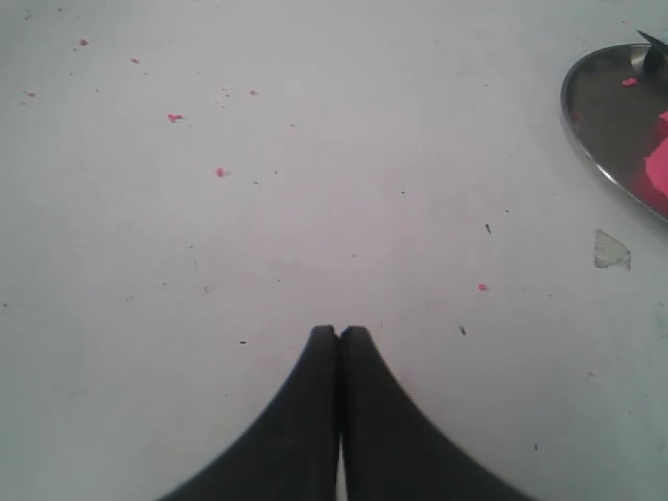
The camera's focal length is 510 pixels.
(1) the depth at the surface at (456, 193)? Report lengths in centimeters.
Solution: 32.2cm
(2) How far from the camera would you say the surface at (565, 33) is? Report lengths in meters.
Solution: 0.487m
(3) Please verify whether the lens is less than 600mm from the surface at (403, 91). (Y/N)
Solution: Y
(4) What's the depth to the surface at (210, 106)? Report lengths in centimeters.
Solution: 35.6cm
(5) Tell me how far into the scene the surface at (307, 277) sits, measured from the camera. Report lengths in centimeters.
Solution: 26.6cm
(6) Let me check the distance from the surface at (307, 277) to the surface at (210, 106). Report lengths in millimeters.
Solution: 159mm
